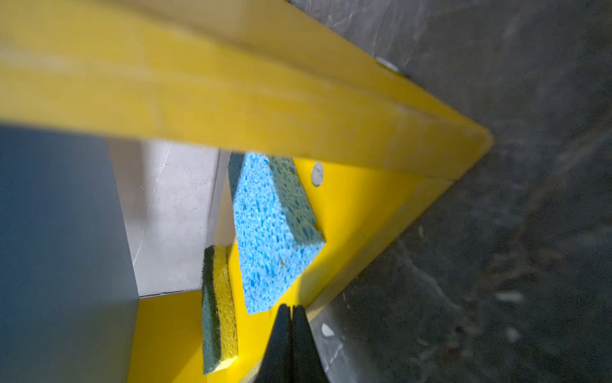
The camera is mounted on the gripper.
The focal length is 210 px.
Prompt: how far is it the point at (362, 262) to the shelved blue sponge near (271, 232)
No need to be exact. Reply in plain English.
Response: About 4 centimetres, straight-line.

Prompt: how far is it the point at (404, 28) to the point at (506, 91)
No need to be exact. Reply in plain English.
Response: About 4 centimetres, straight-line.

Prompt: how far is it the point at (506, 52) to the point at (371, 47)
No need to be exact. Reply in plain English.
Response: About 4 centimetres, straight-line.

